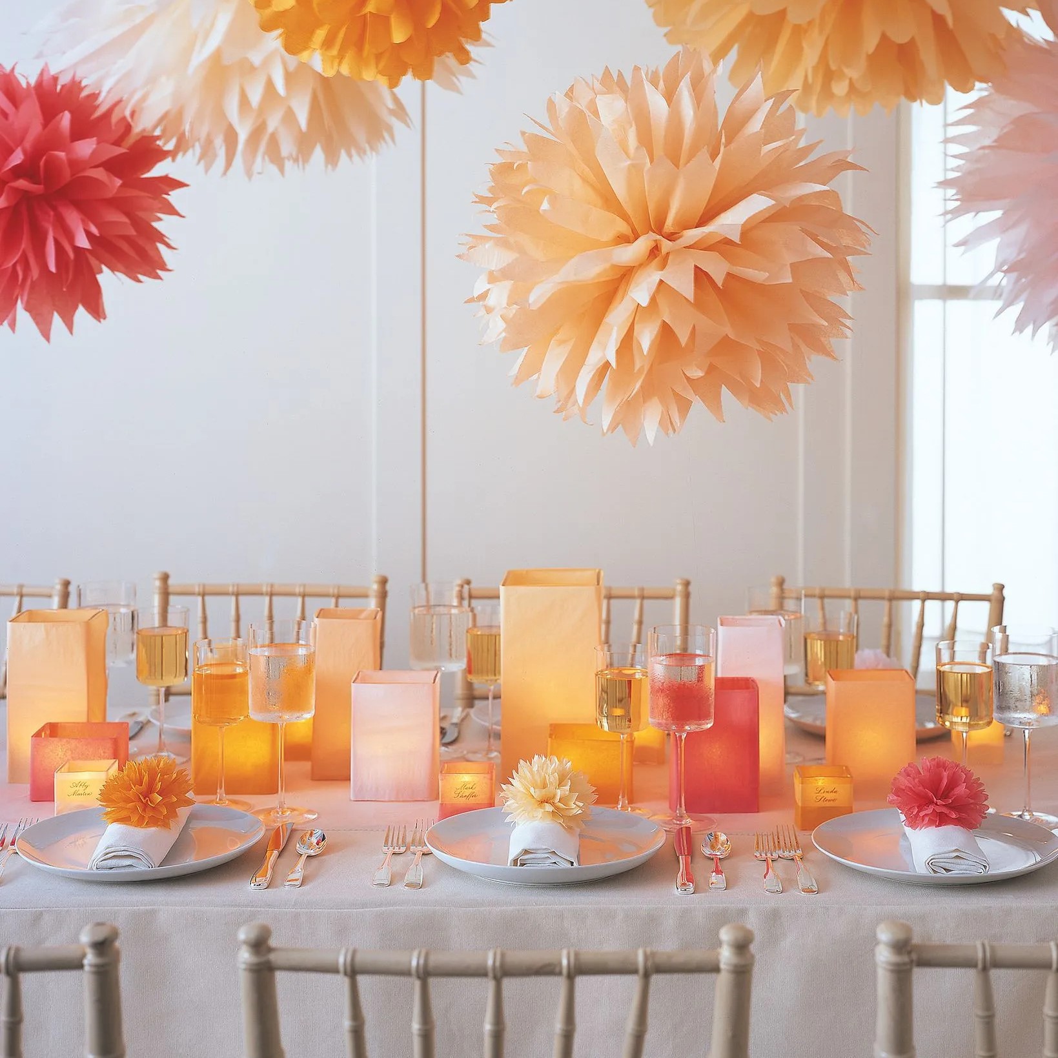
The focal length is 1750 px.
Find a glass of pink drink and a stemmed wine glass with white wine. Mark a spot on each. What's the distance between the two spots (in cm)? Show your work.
Glass of pink drink: pixel (682, 698), depth: about 200.5 cm
Stemmed wine glass with white wine: pixel (964, 687), depth: about 208.9 cm
Gap across the image: about 34.4 cm
Depth gap = 208.9 - 200.5 = 8.4 cm
Straight-line distance = sqrt(gap across the image^2 + depth gap^2) = sqrt(34.4^2 + 8.4^2) = 35.4 cm
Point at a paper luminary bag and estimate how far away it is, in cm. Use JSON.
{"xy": [546, 654], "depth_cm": 222.0}
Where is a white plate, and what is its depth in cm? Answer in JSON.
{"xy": [181, 859], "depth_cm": 190.4}
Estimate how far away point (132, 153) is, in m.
2.283
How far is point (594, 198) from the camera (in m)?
1.807
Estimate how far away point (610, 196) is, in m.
1.811
